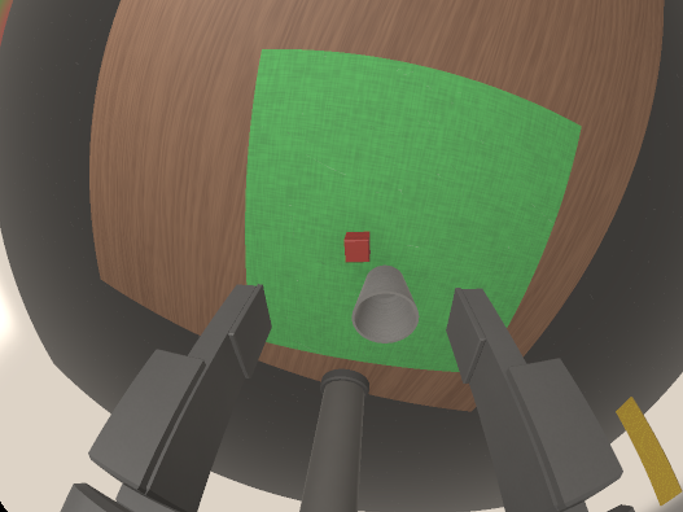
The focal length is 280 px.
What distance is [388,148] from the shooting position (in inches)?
11.56

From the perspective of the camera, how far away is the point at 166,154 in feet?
1.080

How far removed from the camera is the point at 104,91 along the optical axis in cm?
28.8

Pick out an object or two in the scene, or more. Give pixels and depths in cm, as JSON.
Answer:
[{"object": "cube", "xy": [357, 246], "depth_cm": 32.1}, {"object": "cup", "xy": [385, 309], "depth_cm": 35.9}]

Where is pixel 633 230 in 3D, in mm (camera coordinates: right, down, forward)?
(1427, -117, 796)

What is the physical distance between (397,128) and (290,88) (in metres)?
0.133

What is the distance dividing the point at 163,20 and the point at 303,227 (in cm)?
39.2

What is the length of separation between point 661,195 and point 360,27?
1673 millimetres

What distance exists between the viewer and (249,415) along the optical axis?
174.0cm

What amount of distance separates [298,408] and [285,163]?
1695 mm

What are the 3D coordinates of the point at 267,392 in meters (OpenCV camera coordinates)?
(-0.474, 0.850, 1.545)

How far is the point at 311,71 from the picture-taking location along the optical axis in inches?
10.41

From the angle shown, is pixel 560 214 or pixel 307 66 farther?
pixel 560 214

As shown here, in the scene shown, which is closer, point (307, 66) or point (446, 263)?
point (307, 66)

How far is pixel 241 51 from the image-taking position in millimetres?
259

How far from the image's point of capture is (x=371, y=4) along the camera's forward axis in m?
0.219

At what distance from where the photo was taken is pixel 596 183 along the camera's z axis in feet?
0.852

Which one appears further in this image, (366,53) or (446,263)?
(446,263)
